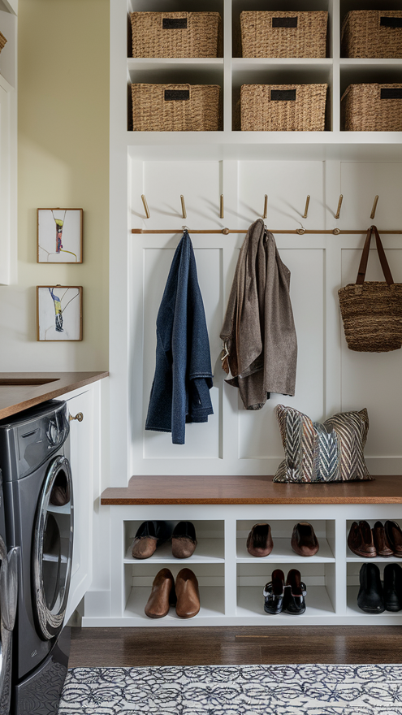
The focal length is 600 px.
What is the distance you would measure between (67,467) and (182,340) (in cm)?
83

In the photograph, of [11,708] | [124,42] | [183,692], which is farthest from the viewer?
[124,42]

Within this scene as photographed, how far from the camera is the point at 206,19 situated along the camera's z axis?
2388 millimetres

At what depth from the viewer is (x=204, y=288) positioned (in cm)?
268

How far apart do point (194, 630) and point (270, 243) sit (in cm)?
160

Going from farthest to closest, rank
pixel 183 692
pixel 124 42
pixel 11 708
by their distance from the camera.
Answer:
pixel 124 42
pixel 183 692
pixel 11 708

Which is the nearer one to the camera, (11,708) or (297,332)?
(11,708)

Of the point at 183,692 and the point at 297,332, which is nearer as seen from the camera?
the point at 183,692

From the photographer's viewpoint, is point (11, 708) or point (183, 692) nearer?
point (11, 708)

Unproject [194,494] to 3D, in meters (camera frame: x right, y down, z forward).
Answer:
(-0.02, 0.53, 2.42)

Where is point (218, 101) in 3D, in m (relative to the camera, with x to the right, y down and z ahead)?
(0.07, -1.07, 2.46)

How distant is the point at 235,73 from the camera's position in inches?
99.3

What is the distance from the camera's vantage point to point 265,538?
2494 millimetres

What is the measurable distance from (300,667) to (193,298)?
1.43 meters

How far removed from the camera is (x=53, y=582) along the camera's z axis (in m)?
1.79

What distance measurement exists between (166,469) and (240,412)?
41cm

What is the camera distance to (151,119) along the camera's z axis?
8.01ft

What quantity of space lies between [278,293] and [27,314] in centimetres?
116

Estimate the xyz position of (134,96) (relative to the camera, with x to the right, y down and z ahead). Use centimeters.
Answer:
(-28, -109, 245)

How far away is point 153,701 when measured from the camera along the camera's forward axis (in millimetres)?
1986

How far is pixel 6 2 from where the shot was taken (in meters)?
2.59

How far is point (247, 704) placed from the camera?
1.96 m

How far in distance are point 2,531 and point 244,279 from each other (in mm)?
1509
